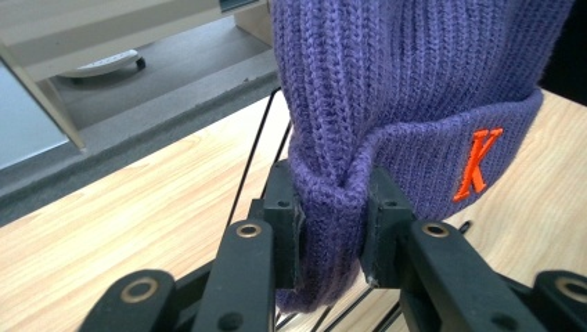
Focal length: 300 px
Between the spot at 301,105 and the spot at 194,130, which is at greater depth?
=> The spot at 194,130
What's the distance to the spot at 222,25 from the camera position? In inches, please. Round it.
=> Around 79 inches
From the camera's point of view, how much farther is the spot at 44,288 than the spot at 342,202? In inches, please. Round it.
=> Around 9 inches
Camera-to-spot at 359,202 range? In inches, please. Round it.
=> Around 3 inches
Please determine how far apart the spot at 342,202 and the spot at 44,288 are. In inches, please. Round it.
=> Around 15 inches
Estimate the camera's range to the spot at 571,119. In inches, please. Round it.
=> Around 18 inches
